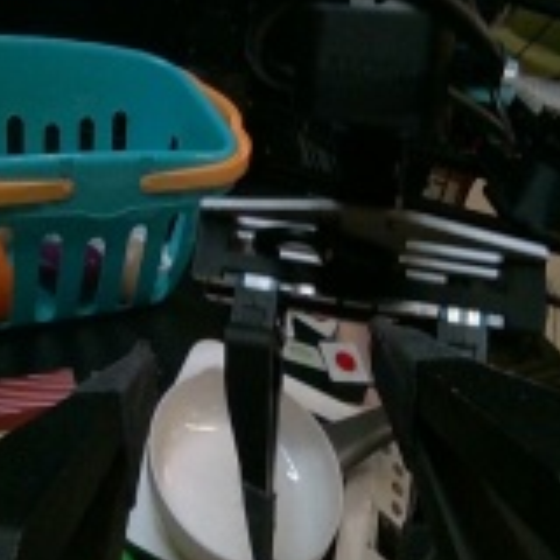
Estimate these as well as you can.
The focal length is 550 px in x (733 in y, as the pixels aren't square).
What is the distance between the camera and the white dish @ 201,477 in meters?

0.318 meters

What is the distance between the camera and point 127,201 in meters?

0.361 meters

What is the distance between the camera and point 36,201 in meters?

0.324 meters

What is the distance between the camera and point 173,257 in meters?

0.424 meters

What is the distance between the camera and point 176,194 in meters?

0.379 meters

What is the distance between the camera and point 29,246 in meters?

0.347 meters

